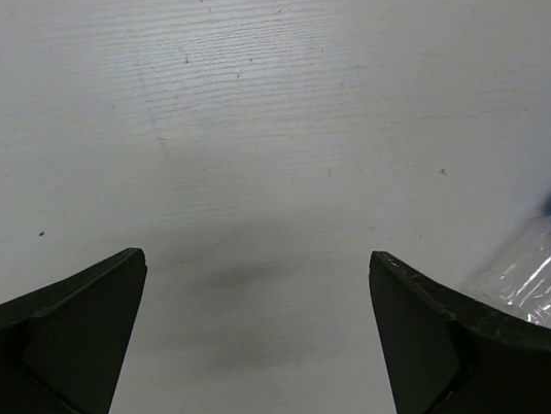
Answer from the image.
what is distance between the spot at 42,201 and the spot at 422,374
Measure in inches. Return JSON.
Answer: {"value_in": 10}
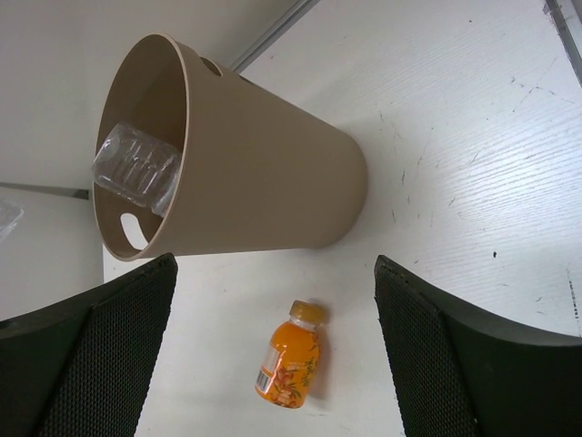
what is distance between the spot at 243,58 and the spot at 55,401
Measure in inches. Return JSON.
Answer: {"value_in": 25}
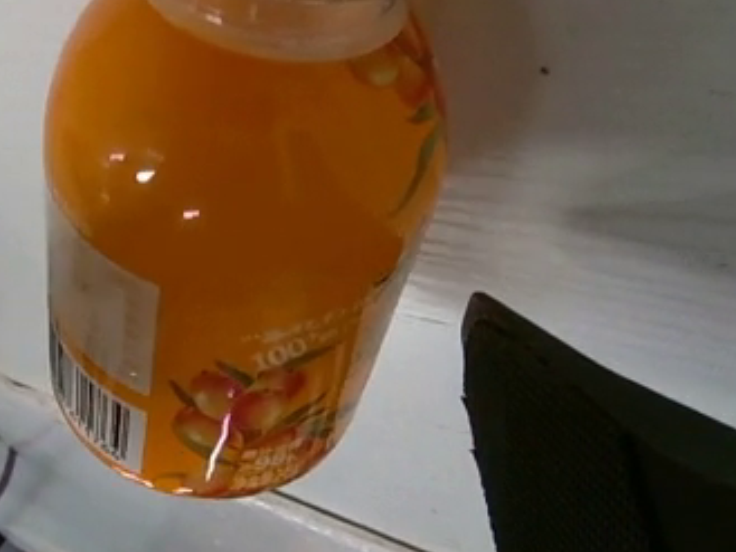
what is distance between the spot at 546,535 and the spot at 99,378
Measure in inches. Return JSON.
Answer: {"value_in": 3}
